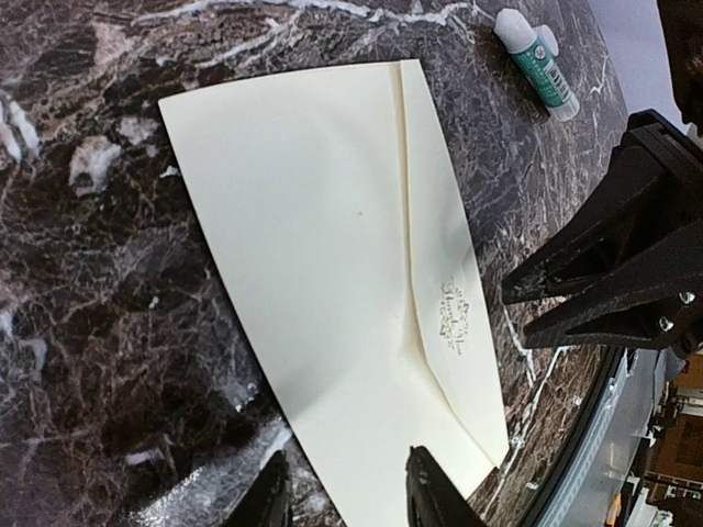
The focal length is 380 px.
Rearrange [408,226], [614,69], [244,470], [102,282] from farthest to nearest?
1. [614,69]
2. [408,226]
3. [244,470]
4. [102,282]

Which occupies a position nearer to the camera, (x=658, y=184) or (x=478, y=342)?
(x=658, y=184)

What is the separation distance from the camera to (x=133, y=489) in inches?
3.36

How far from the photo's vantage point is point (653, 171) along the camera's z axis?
0.330 ft

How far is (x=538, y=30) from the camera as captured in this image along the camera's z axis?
0.19 m

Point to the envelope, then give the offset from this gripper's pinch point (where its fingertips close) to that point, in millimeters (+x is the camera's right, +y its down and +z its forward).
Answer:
(331, 251), offset (-6, -58, 31)

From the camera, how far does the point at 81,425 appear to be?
7.9 centimetres

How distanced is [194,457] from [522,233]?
0.634 ft

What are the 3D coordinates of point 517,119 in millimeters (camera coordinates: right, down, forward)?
(106, -88, 200)

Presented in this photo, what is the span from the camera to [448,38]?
16.3 cm

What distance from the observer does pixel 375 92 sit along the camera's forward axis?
13.2 cm

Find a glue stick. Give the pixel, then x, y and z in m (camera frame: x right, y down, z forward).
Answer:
(536, 64), at (0.120, -0.124, 0.188)

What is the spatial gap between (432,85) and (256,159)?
9.5 cm

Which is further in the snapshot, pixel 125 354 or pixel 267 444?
pixel 267 444

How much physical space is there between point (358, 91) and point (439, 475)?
0.12 metres

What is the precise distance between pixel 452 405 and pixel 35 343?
16.2 cm

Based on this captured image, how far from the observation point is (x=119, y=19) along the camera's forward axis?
80 millimetres

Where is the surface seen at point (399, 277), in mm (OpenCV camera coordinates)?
(21, 4, 139)

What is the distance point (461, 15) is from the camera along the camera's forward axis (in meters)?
0.17
